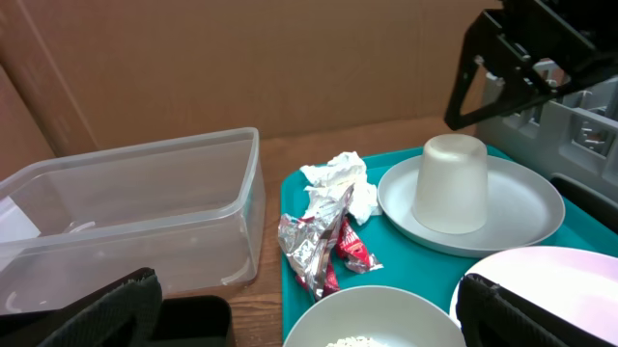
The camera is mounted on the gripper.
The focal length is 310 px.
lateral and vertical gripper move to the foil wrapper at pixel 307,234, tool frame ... 0.2 cm to the left; 10.7 cm down
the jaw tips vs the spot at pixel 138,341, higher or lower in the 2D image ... Higher
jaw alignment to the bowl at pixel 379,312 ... 5.1 cm to the right; 11.9 cm down
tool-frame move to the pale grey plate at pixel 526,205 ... 23.9 cm to the right; 10.9 cm down; 22.3 cm forward
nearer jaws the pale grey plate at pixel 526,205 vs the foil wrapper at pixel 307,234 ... The foil wrapper
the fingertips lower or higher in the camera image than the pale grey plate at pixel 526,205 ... Lower
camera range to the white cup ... 30.8 cm
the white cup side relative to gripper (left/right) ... Right
